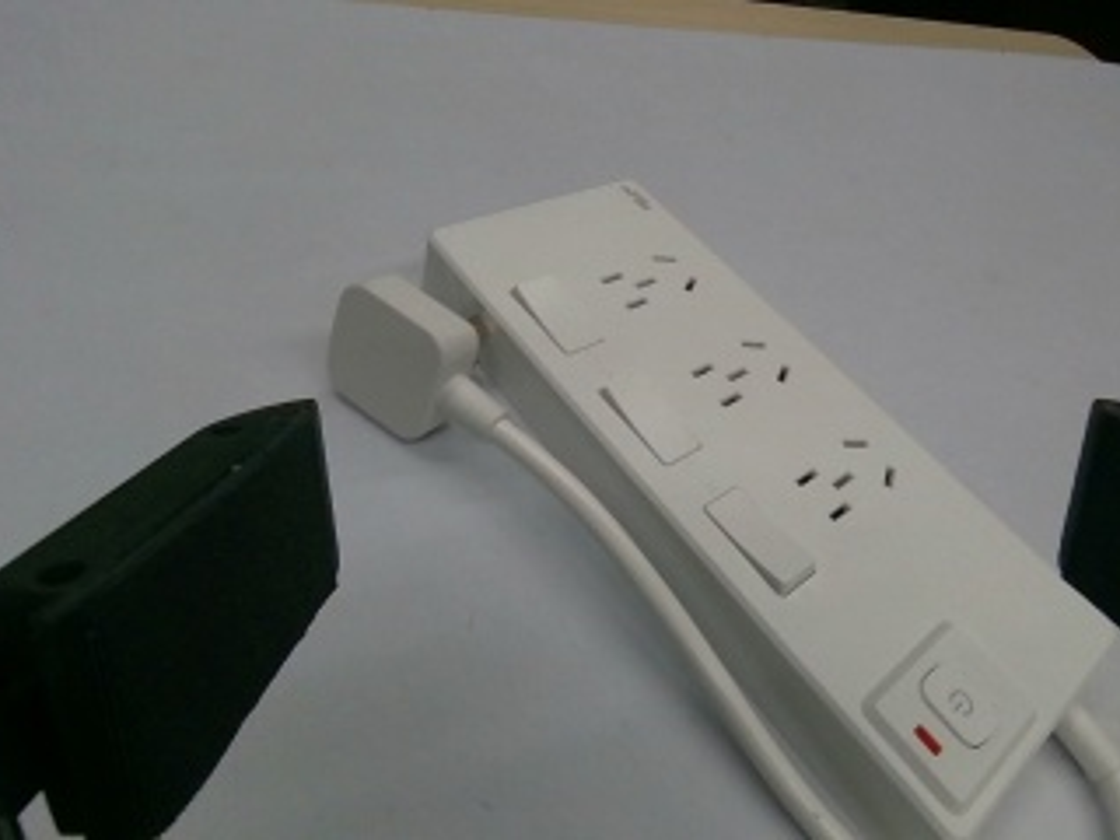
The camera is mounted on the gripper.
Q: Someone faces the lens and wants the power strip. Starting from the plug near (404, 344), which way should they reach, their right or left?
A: left
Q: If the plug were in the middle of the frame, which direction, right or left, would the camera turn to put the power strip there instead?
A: right
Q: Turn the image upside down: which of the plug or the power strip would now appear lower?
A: the plug
